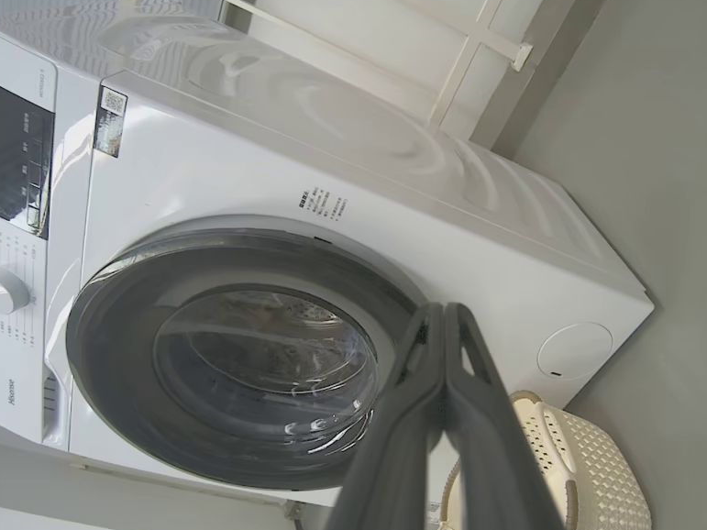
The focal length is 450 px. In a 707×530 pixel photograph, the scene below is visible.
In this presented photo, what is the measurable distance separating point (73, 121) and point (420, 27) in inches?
32.21

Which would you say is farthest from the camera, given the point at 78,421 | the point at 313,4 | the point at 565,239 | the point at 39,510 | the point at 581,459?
the point at 39,510

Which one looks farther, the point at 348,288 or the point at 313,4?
the point at 313,4

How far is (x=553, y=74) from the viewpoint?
3.142ft

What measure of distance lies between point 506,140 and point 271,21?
1.856 feet

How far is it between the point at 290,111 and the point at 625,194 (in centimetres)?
52.1

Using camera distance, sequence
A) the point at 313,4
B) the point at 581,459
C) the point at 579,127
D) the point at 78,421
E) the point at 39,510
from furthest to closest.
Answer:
the point at 39,510 → the point at 313,4 → the point at 579,127 → the point at 78,421 → the point at 581,459

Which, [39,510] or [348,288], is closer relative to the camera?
[348,288]

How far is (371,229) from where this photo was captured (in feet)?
1.54

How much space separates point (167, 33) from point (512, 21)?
2.728 ft

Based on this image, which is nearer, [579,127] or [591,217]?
[591,217]

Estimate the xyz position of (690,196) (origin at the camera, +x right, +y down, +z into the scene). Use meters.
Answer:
(0.439, -0.088, 0.524)

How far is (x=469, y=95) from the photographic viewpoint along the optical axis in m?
1.10

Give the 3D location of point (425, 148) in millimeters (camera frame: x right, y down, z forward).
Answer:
(98, -162, 614)

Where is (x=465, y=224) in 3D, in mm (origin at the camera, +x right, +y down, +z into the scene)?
(119, -43, 470)

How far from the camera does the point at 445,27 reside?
101.1 cm

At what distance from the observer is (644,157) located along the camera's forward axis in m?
0.64

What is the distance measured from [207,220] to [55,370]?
0.32 metres

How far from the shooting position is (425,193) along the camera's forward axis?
495 mm

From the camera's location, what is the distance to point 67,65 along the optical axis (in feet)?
1.38

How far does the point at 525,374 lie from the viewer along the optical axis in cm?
57.4

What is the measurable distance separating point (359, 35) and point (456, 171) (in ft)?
2.03

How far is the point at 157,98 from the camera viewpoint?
1.406ft
